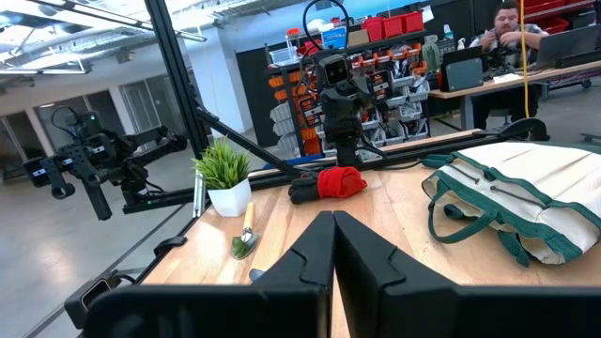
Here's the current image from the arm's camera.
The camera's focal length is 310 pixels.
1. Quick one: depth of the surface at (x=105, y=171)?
30.9 inches
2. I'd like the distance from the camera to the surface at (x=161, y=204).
32.7 inches
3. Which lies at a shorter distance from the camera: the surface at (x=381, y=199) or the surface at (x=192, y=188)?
the surface at (x=381, y=199)
